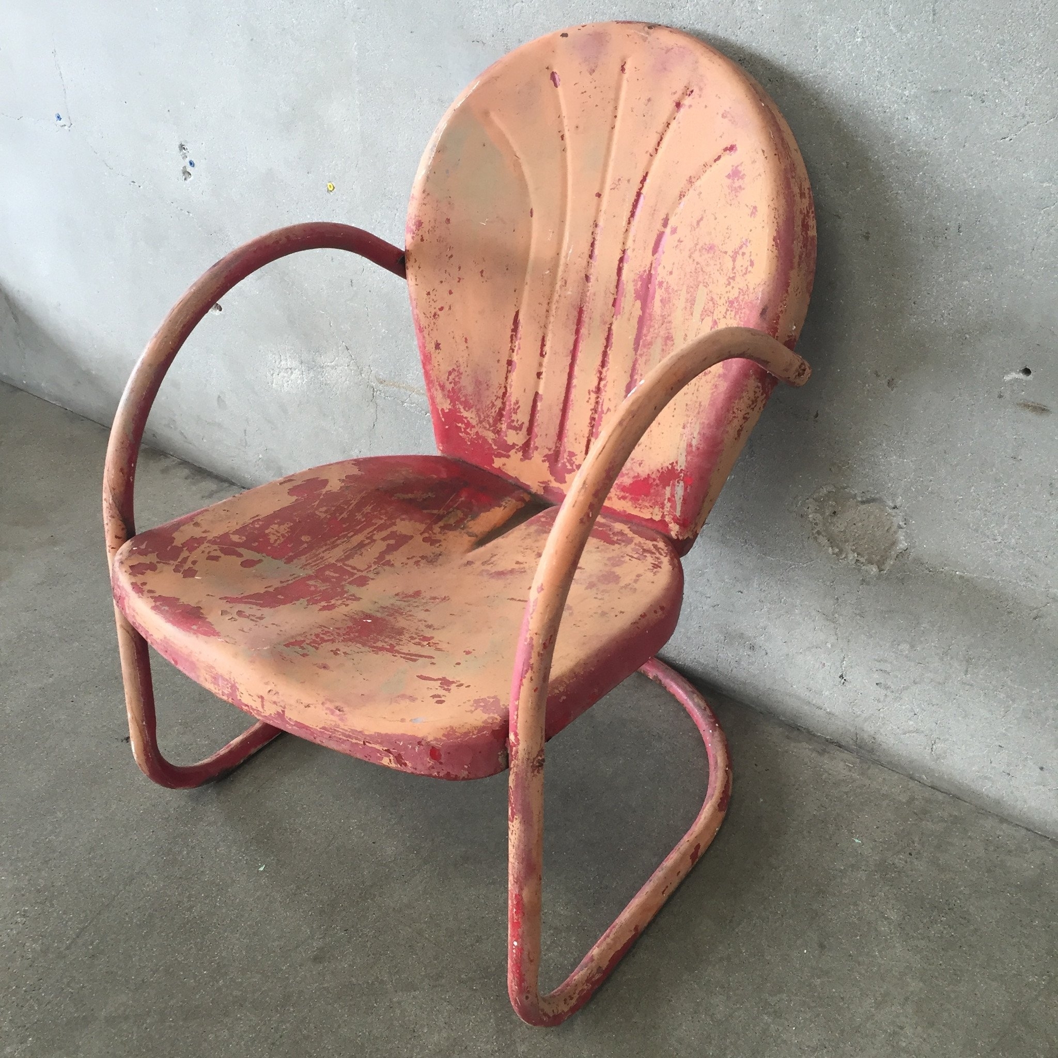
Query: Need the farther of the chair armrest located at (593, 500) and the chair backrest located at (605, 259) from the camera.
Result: chair backrest
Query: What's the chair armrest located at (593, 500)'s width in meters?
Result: 0.03
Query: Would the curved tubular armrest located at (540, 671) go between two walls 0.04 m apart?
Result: Yes.
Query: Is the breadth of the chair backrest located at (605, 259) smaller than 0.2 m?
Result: No.
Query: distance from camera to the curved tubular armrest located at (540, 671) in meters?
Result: 1.20
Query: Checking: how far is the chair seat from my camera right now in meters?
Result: 1.38
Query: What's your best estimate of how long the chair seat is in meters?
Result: 0.51
